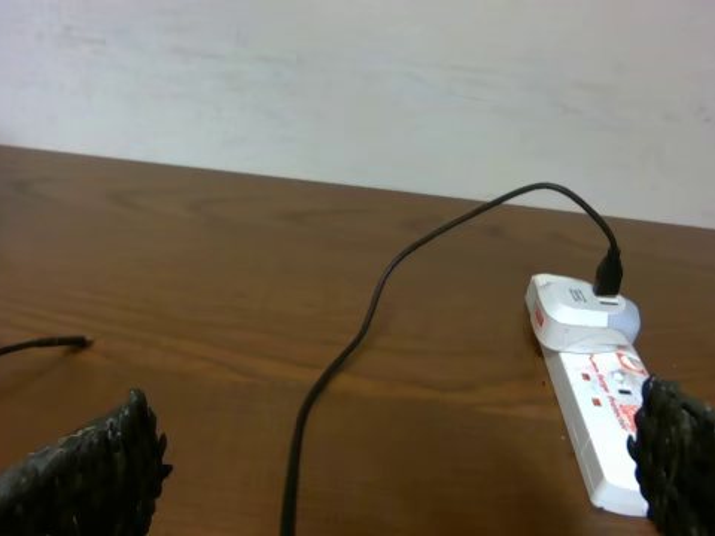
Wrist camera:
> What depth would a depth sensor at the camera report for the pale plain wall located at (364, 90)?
about 0.560 m
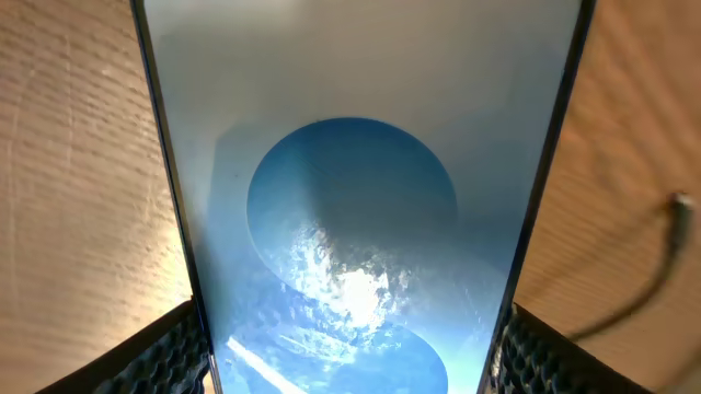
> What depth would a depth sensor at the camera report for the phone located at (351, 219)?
about 0.077 m
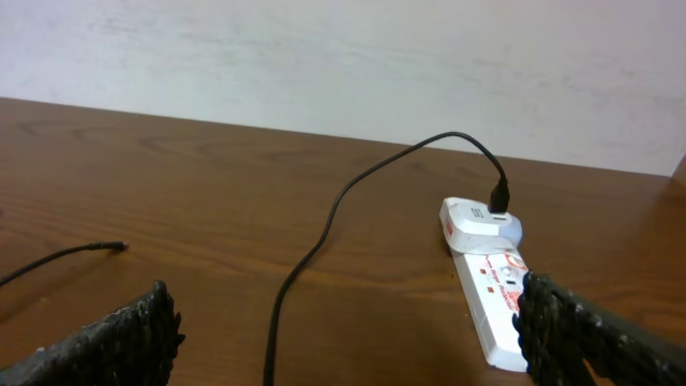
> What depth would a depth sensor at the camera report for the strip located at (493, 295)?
about 0.302 m
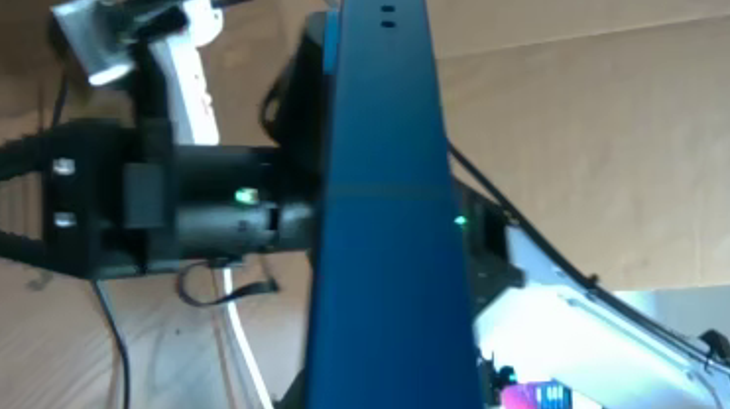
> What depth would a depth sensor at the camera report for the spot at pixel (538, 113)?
about 0.947 m
